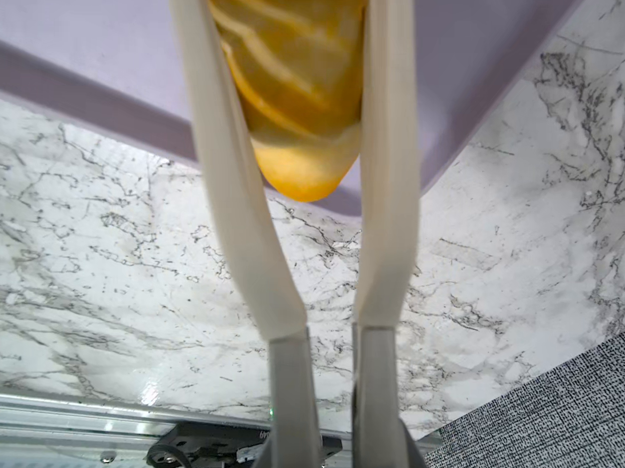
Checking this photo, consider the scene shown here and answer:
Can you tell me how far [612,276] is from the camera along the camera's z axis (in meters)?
0.251

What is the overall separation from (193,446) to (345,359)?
0.549ft

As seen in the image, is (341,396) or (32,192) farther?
(341,396)

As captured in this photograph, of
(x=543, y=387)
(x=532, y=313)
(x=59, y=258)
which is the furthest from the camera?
(x=543, y=387)

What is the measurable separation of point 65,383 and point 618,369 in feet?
1.829

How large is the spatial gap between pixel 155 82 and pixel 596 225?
0.854ft

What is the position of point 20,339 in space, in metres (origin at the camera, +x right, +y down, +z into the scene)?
(-0.156, 0.054, 0.196)

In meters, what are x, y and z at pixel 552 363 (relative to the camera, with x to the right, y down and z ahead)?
(0.276, 0.139, 0.356)

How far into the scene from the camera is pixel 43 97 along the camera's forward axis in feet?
0.358

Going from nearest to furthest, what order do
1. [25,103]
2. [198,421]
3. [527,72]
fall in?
[25,103] → [527,72] → [198,421]

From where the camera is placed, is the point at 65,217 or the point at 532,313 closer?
the point at 65,217

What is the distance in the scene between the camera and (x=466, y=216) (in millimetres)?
183

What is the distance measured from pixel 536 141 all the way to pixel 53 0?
190 millimetres

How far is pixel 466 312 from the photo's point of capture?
0.252 m

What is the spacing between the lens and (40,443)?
0.274 m

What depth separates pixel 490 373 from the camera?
341 millimetres

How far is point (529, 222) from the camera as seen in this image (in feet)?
0.641

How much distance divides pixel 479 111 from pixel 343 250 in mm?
92

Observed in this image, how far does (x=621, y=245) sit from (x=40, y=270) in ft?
1.166

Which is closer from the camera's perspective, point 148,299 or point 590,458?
point 148,299

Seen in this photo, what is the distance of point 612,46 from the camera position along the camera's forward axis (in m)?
0.132

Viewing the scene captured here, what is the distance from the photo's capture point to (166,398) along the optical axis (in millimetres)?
262

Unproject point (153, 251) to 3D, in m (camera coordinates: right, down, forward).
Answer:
(-0.075, 0.008, 0.169)
